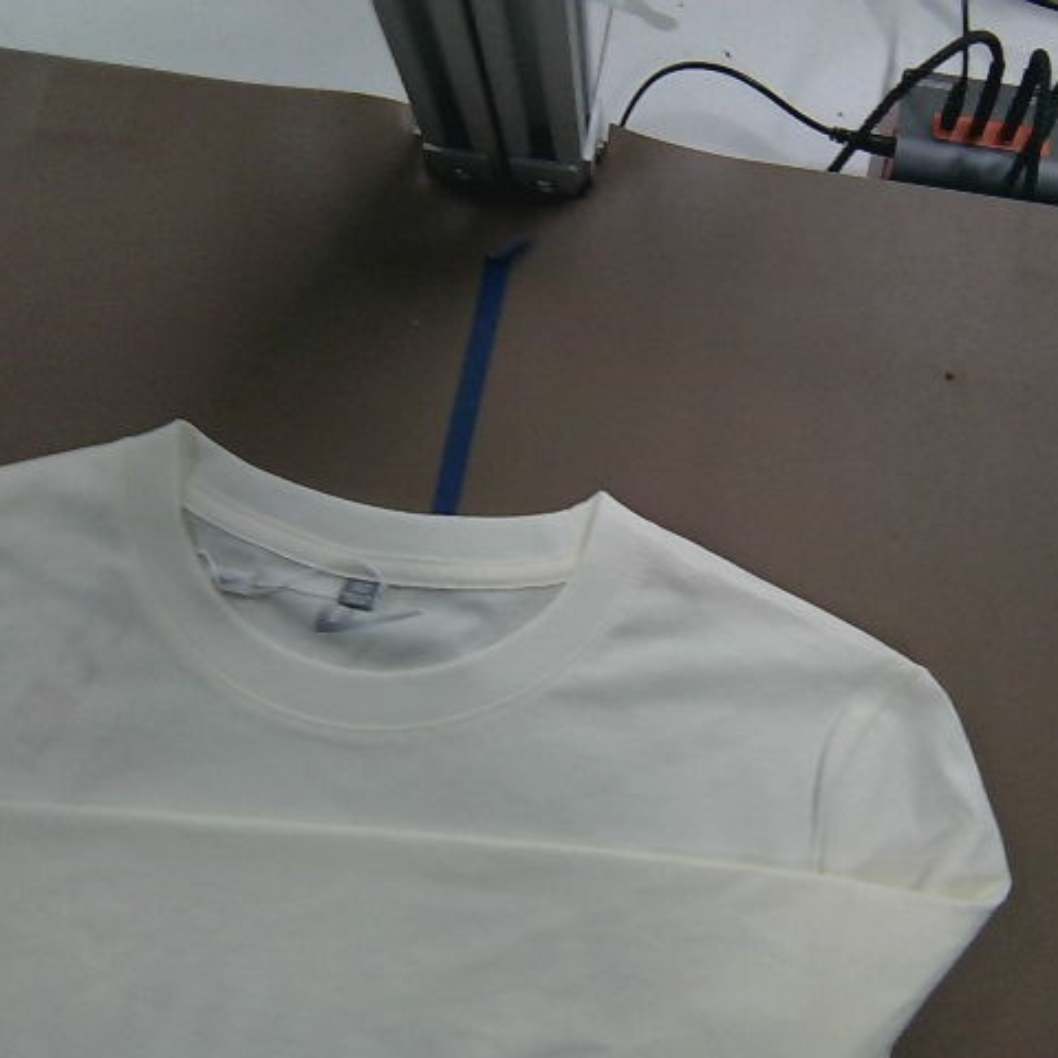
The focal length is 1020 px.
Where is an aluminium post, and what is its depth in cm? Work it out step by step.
Position in the image: (490, 89)
Opposite edges: (408, 100), (596, 100)
Span in the image = 596 - 408 = 188 px
True span ≈ 6.6 cm
Depth = focal length * true span / span in the image = 1020 * 6.6 / 188 = 35.8 cm
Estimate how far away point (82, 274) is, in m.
0.406
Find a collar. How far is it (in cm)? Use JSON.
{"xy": [402, 598], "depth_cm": 38.5}
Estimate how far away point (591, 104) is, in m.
0.369
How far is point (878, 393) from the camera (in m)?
0.403
